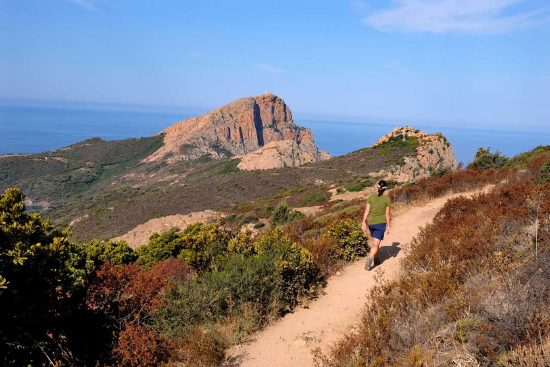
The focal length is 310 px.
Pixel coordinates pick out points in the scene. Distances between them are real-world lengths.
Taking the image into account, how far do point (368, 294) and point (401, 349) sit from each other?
2.09 meters

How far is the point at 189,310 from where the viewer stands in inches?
182

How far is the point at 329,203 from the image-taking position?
2436cm

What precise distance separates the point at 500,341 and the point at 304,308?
9.61ft

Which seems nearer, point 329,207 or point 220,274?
point 220,274

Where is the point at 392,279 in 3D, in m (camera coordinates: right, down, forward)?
(2.07, 1.70, 5.50)

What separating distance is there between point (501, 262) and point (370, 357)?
227 centimetres

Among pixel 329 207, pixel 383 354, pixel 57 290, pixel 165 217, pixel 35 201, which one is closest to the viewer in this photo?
pixel 383 354

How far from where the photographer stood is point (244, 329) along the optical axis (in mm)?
4461

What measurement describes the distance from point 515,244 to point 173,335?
497 cm

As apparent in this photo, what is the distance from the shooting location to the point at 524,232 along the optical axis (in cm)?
462

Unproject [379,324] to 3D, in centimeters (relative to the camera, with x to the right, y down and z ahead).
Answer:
(119, 160, 354)

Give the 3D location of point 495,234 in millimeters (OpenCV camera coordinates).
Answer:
(3457, 804, 4879)

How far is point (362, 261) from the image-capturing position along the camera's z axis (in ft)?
22.8

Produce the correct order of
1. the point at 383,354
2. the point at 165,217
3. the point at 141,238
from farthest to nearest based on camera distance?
the point at 165,217 > the point at 141,238 > the point at 383,354

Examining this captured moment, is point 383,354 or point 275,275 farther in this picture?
point 275,275

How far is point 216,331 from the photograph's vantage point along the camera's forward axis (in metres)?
4.37

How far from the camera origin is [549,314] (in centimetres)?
267

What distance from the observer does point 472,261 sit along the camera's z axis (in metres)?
4.34

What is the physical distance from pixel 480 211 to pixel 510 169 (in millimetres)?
7797

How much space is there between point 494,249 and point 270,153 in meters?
65.2

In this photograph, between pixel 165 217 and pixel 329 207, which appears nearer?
pixel 329 207

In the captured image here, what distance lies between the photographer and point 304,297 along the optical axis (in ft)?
17.4
